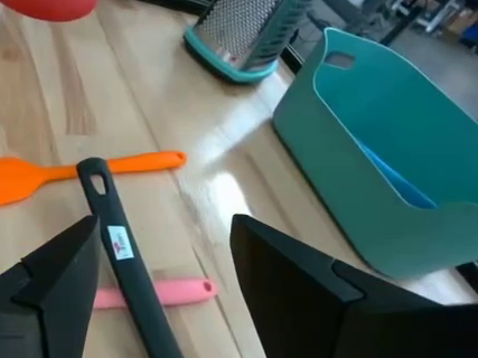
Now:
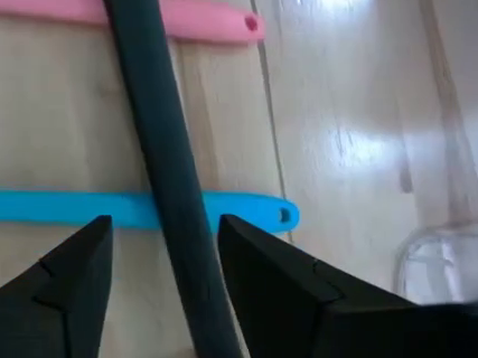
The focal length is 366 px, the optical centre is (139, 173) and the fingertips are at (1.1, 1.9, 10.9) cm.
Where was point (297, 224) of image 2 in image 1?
out of view
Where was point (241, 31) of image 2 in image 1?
[202, 293]
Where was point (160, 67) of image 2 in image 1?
[161, 324]
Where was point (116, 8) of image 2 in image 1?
[131, 296]
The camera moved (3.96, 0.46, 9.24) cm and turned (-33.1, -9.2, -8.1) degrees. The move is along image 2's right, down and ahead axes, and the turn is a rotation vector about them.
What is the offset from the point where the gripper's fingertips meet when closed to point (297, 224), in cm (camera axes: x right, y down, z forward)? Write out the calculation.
Match in image 1: out of view, so can't triangulate
Estimated depth ≈ 16.2 cm
Right of the camera = (x - centre x) · depth / focal length = (297 - 139) · 16.2 / 366 = 7.0 cm
Down from the camera = (y - centre y) · depth / focal length = (224 - 173) · 16.2 / 366 = 2.3 cm
Offset = (right, down, depth) - fingertips = (7.0, 2.3, 16.2) - (1.1, 1.9, 10.9) = (5.9, 0.4, 5.3) cm
Would closing now pinch that exact spot? no
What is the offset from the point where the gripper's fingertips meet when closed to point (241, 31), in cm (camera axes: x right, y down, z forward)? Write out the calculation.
Match in image 1: (202, 293)
Lens distortion: small
With the camera's turn undone = (202, 293) rotated by (33.1, 9.2, 8.1) degrees = (261, 88)
Parallax in y = 88 - 31 = 57 px
Pixels from centre = 88 - 173 = -85 px
Depth = (focal length · move down - pixels from centre · move ahead) / parallax = (366 · 0.46 - (-85) · 9.24) / 57 = (168.36 - (-785.4)) / 57 = 953.76 / 57 = 16.7 cm
Right of the camera = (x - centre x) · depth / focal length = (241 - 139) · 16.7 / 366 = 4.7 cm
Down from the camera = (y - centre y) · depth / focal length = (31 - 173) · 16.7 / 366 = -6.5 cm
Offset = (right, down, depth) - fingertips = (4.7, -6.5, 16.7) - (1.1, 1.9, 10.9) = (3.6, -8.4, 5.8) cm
Would closing now pinch that exact spot? no
